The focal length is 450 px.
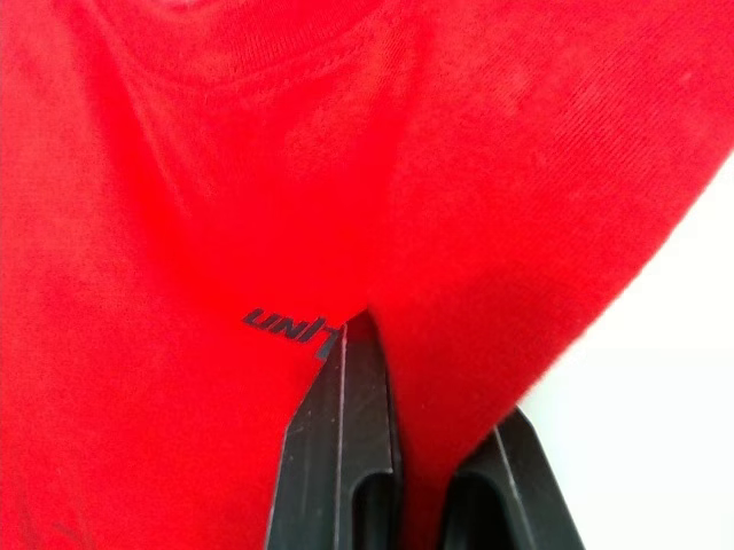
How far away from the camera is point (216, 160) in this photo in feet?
0.346

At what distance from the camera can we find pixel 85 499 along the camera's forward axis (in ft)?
0.357

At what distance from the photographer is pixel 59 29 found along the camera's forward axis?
0.401 ft

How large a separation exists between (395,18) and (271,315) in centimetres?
6.6

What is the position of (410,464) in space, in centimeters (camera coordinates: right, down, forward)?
(0.6, 2.6, 6.1)

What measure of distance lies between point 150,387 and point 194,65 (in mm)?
76

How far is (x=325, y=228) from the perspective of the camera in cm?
9.8

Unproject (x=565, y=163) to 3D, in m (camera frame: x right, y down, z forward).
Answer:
(0.027, -0.015, 0.061)

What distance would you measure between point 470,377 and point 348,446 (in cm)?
1.8

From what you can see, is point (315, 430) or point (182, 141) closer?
point (315, 430)

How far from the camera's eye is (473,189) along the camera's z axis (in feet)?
0.213

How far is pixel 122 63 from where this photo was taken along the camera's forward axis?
4.57 inches

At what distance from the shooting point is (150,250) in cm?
11.0

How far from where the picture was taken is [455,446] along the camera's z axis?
0.195ft

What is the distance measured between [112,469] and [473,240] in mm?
101

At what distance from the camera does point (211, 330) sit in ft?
0.346

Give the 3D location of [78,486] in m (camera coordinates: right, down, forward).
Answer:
(-0.071, 0.052, 0.110)

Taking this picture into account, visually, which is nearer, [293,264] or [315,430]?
[315,430]

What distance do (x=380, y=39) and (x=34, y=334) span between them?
0.370 feet

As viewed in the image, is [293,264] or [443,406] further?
[293,264]
